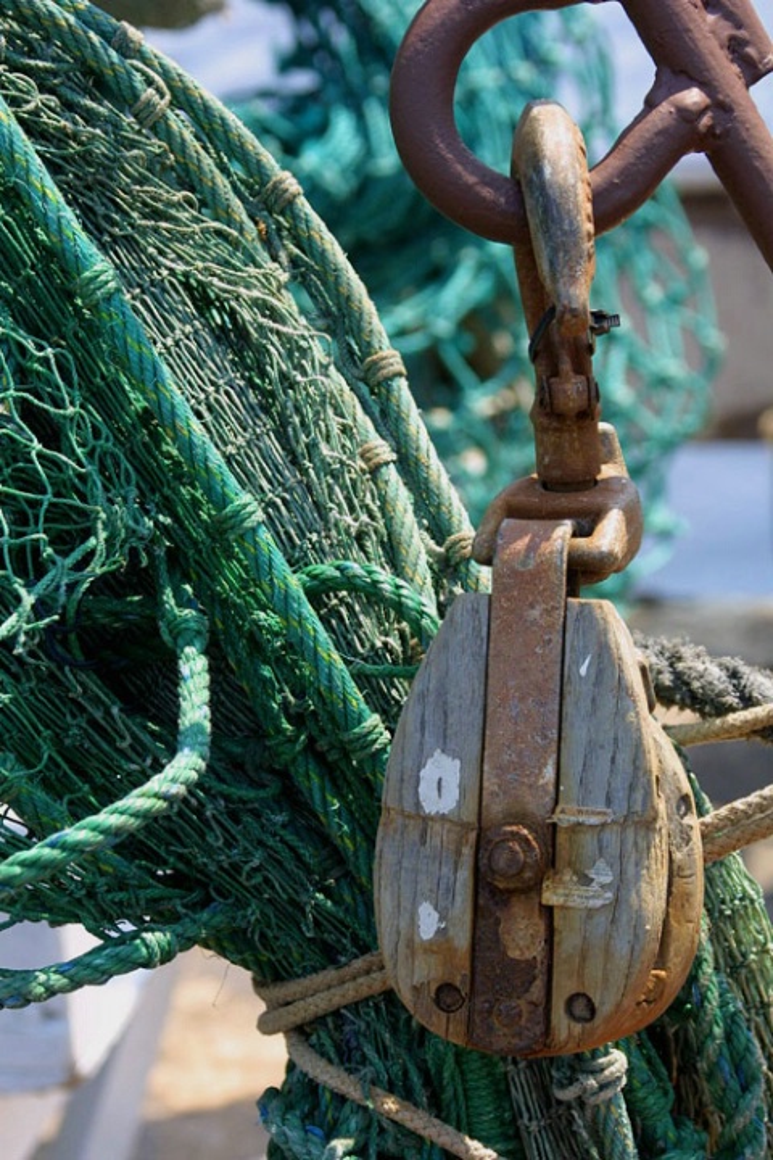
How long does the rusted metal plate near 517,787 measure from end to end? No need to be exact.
Measured end to end, the rusted metal plate near 517,787 is approximately 25 cm.
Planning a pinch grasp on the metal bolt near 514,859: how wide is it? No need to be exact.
The metal bolt near 514,859 measures 3 cm across.
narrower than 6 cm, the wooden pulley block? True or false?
False
